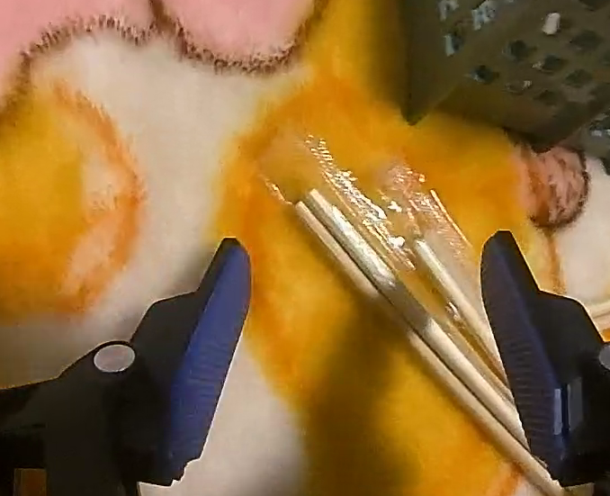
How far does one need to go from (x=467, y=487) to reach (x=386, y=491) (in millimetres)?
27

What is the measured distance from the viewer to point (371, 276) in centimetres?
14.4

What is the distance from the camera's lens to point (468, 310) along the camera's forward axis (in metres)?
0.153

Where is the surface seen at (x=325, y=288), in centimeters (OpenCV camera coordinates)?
(0.5, 1.0, 14.0)

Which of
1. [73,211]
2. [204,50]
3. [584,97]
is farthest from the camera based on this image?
[584,97]

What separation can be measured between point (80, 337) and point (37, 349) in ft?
0.033

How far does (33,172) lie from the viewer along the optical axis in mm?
114

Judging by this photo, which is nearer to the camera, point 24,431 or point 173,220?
point 24,431

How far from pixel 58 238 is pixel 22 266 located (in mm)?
10

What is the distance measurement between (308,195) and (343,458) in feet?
0.222

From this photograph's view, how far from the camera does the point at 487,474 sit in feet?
0.487

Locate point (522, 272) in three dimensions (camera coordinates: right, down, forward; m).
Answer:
(0.041, 0.006, 0.101)

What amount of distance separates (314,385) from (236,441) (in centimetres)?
2.4

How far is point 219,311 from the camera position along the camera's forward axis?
105 mm

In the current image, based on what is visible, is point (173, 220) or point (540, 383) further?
point (173, 220)

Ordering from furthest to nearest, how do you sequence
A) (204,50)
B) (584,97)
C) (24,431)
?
(584,97), (204,50), (24,431)

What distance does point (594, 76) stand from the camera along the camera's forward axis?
0.491 feet

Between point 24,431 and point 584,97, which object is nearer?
point 24,431

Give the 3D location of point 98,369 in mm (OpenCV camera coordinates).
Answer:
(-32, 20, 83)

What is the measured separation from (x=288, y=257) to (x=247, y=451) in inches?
1.92

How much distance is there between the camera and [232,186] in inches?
5.35

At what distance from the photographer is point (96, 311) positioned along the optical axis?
11.5 centimetres

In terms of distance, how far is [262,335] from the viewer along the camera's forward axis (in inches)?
5.15
